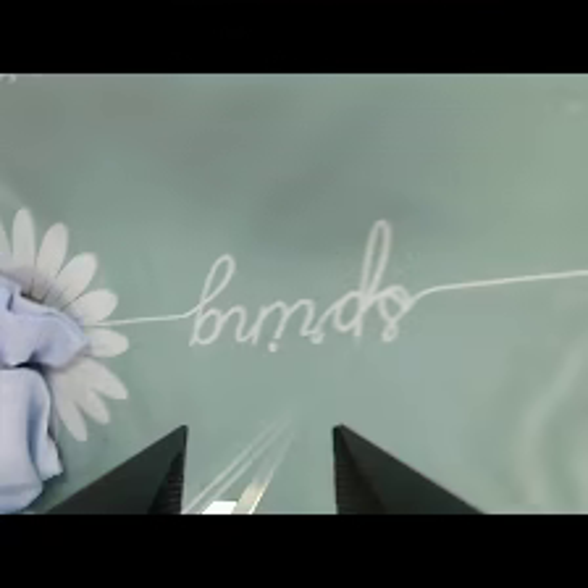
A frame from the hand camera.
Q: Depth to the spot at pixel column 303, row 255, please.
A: Maybe 23.9 centimetres.
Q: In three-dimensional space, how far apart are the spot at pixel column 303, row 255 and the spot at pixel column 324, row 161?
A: About 3.7 centimetres apart.
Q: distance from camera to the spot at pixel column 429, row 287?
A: 22.2 centimetres.
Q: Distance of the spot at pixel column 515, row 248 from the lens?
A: It's about 20.6 centimetres away.
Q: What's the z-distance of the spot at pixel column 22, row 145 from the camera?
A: Maybe 28.2 centimetres.
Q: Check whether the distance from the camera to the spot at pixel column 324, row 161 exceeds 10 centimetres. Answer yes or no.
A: yes
